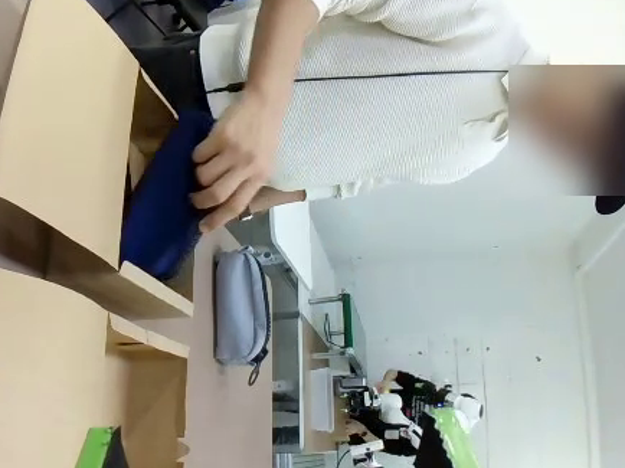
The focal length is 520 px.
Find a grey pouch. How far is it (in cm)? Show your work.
Location: (244, 304)
Endpoints: (242, 248), (242, 365)
Size in the image = 365 − 248 = 117 px
True size ≈ 22.1 cm
Depth = focal length × true size / size in the image = 520 × 22.1 / 117 = 98.2 cm
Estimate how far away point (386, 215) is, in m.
3.596
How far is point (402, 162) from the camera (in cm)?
85.1
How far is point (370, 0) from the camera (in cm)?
65.3
